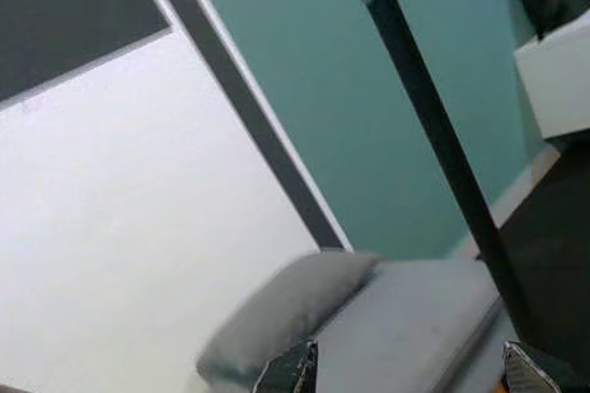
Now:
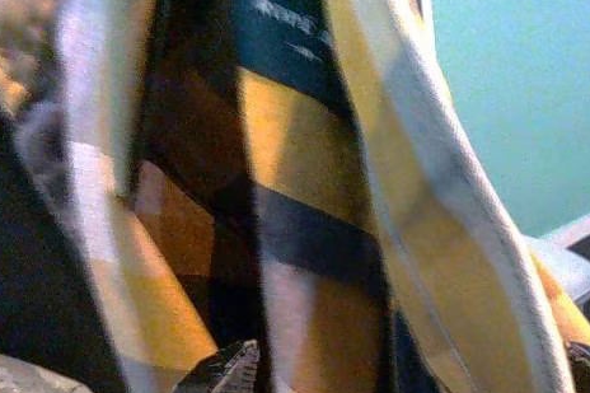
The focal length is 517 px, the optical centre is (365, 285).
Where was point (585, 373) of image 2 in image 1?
on the gripper
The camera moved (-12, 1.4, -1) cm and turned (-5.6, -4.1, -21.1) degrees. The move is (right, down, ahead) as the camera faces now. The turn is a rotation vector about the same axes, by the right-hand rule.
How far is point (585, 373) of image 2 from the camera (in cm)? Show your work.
Same point in image 1: it moves with the camera, so can't triangulate
Depth by eye ~ 9.0 cm
